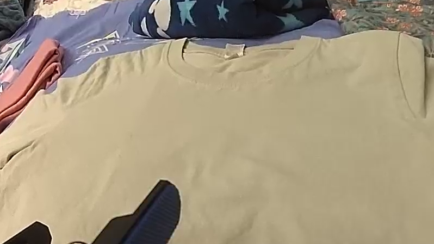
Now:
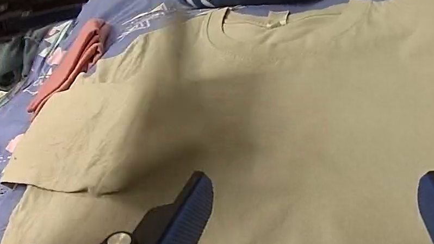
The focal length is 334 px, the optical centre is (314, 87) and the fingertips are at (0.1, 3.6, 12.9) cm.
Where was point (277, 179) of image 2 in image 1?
[242, 188]
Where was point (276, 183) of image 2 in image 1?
[241, 192]
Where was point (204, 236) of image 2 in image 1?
[174, 240]
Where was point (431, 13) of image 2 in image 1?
[376, 49]
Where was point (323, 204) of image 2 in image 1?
[287, 209]
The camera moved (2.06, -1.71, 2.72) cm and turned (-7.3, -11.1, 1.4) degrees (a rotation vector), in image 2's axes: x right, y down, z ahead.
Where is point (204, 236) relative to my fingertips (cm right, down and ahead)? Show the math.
In image 1: (174, 240)
Lens distortion: too large to triangulate
Depth ≈ 18.9 cm
Right of the camera ≈ -7.0 cm
Down from the camera ≈ 9.5 cm
Offset = (right, down, depth) − fingertips = (-7.0, 9.5, 18.9) − (0.1, 3.6, 12.9) = (-7.1, 5.9, 6.0) cm
Between the fingers? no
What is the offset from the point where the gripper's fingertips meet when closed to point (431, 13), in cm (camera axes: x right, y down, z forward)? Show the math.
In image 1: (376, 49)
Lens distortion: too large to triangulate
Depth ≈ 30.8 cm
Right of the camera ≈ 11.5 cm
Down from the camera ≈ -7.2 cm
Offset = (right, down, depth) − fingertips = (11.5, -7.2, 30.8) − (0.1, 3.6, 12.9) = (11.4, -10.8, 17.9) cm
Between the fingers? no
